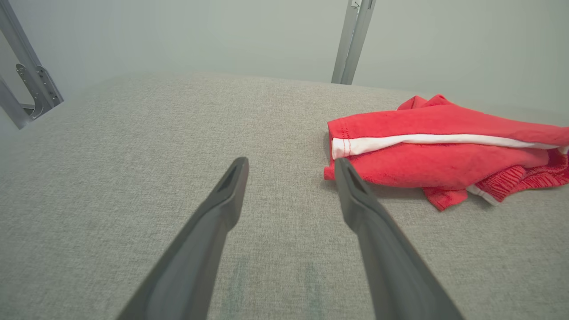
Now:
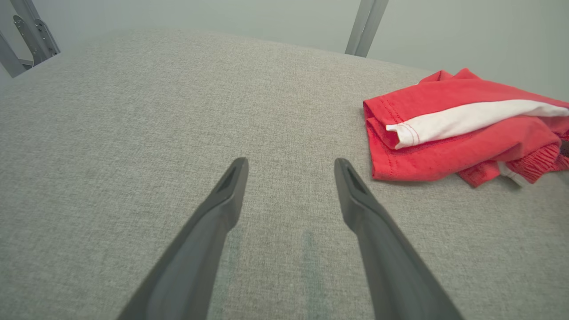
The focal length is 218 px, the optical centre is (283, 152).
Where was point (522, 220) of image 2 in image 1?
[504, 238]
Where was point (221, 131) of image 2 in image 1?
[212, 173]
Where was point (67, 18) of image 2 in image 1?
[67, 63]
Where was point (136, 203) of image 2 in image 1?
[134, 251]
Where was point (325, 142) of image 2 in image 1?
[310, 176]
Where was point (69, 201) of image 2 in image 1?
[73, 253]
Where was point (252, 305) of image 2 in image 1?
out of view
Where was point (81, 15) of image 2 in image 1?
[80, 60]
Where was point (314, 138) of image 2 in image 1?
[300, 173]
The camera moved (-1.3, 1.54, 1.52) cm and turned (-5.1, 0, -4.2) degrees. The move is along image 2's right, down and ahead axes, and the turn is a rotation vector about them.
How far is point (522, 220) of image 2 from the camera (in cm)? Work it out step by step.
In image 1: (504, 238)
Lens distortion: too large to triangulate
Estimated depth ~ 16.9 cm
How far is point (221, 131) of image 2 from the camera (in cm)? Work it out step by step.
In image 1: (212, 173)
Lens distortion: small
Without the rotation = (212, 173) rotated by (5.1, 0, 4.2) degrees = (212, 148)
Disparity in y = 148 - 131 = 17 px
Pixels from centre = 148 - 152 = -4 px
Depth = (focal length * move down - pixels from centre * move ahead) / disparity = (218 * 1.54 - (-4) * 1.52) / 17 = (335.72 - (-6.08)) / 17 = 341.8 / 17 = 20.1 cm
